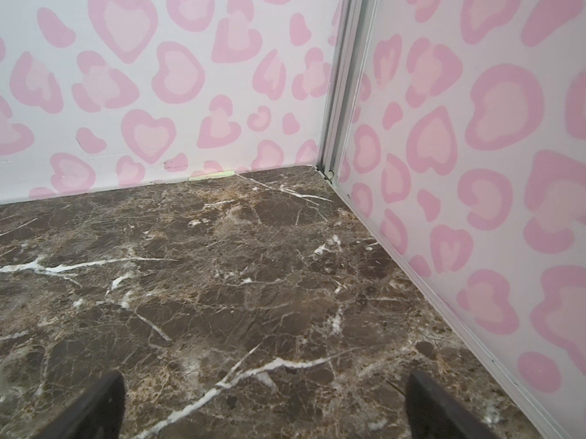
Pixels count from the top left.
Query: how far the point at column 384, row 372 from the point at column 351, row 97
(Unit: inches)
Result: Around 14.6 inches.
Query: How far does the point at column 81, row 276 lie from the point of view of this shot, in inches?
Result: Looks like 10.7 inches.
Query: How far is the point at column 351, row 97 from where the picture was taken, in inches?
Result: Estimated at 18.4 inches.
Query: Between the point at column 465, row 102 and the point at column 398, row 82, which is nearer the lens?
Result: the point at column 465, row 102
Query: How far away from the viewer does the point at column 434, row 30 sit, in inches?
Result: Roughly 13.5 inches from the viewpoint.
